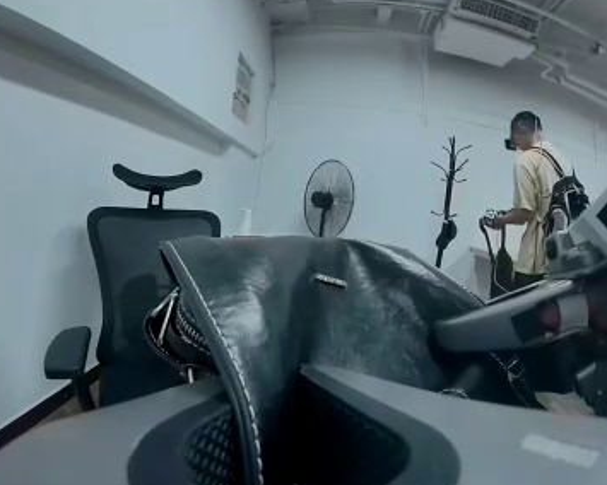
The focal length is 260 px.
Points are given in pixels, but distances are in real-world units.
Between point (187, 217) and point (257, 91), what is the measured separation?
74.18 inches

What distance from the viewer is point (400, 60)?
2.430m

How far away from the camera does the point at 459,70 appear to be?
237.2cm

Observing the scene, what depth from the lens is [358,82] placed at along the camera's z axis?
2.503m

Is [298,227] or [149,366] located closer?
[149,366]

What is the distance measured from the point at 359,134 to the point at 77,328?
2.717 meters

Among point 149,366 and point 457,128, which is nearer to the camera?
point 149,366

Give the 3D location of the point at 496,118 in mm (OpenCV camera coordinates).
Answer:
(2170, -1383, 2397)

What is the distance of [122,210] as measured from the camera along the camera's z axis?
850 mm

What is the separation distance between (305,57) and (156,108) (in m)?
2.034

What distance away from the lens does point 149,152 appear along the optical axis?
1.231 meters

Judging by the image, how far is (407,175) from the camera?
2542mm

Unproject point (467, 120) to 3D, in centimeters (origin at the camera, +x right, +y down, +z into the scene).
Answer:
(179.1, -132.4, 243.6)

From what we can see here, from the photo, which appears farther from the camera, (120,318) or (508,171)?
(508,171)

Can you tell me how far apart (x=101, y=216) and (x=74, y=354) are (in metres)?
0.605

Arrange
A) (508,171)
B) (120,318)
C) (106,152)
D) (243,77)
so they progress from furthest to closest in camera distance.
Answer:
(508,171)
(243,77)
(106,152)
(120,318)

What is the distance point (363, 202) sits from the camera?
2595mm

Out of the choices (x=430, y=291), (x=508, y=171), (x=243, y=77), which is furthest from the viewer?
(x=508, y=171)

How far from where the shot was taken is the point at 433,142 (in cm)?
249.6

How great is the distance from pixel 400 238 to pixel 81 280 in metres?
2.609

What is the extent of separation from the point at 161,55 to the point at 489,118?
312.6 cm

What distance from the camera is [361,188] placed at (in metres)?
2.587

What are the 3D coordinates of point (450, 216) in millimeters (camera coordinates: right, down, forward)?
(1344, -246, 2209)
